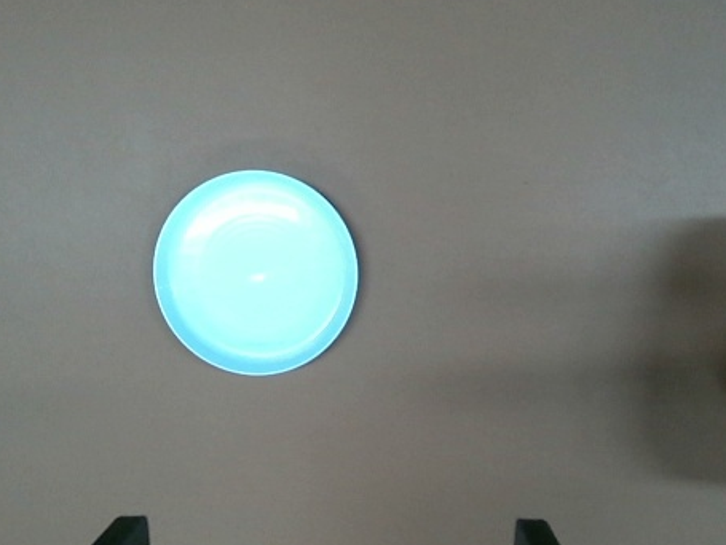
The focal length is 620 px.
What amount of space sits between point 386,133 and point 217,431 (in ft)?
1.065

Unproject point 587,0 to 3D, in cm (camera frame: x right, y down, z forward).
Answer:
(20.0, -24.1, 56.4)

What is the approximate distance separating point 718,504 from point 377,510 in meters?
0.336

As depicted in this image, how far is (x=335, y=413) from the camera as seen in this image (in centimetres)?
58.7

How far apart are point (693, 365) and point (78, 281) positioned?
1.931 feet

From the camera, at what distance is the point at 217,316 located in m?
0.580

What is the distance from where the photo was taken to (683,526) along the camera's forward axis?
585mm

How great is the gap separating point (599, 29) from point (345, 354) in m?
0.373

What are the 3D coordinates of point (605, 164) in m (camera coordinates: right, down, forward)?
(0.222, -0.098, 0.570)

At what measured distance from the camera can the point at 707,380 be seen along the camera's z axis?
1.893 ft

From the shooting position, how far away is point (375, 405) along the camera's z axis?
586mm

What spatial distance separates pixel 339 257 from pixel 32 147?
0.301 metres

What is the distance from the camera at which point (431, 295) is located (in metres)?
0.580

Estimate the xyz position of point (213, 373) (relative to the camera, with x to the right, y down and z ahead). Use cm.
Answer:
(-14.3, 9.7, 58.8)

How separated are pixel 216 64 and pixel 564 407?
454mm

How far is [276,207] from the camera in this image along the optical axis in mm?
572

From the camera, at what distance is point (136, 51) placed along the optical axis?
57.5 cm

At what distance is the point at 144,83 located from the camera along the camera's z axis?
577 mm
